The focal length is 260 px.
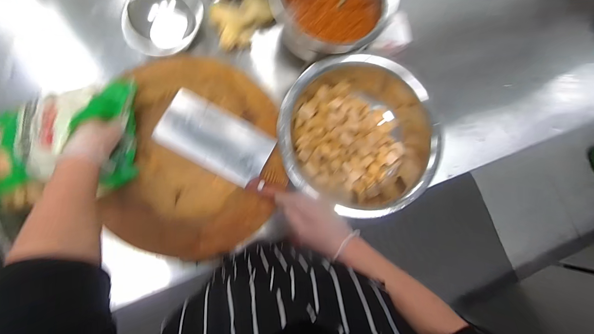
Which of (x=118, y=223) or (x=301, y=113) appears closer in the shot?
(x=118, y=223)

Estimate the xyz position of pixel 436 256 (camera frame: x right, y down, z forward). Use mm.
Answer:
(837, 539, 1552)

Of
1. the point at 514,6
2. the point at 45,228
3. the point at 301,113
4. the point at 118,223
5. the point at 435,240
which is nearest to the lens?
the point at 45,228

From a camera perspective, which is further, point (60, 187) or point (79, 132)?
point (79, 132)

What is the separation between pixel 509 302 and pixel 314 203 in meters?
1.631

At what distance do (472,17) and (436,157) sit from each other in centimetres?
60.7

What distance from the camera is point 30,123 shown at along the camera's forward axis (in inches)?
17.48

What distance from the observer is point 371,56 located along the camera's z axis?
1.835 ft

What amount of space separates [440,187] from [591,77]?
633 mm

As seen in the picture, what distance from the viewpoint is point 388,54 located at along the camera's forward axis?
666mm

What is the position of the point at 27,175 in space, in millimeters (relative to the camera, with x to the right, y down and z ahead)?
(-481, 14, 462)

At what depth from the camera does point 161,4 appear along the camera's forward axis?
0.585 metres

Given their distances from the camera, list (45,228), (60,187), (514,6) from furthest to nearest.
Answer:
(514,6)
(60,187)
(45,228)

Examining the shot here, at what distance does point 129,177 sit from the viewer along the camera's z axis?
1.625 ft

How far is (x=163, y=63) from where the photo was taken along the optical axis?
1.731 feet

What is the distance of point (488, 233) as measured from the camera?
1.391 meters

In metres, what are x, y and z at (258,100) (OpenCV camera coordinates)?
(-0.080, -0.141, 0.546)

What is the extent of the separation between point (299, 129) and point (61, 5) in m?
0.680

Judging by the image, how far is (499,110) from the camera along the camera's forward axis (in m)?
0.786

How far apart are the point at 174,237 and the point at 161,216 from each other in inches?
1.88

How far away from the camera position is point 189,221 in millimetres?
508

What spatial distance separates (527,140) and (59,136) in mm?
1042

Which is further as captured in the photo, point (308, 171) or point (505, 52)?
point (505, 52)
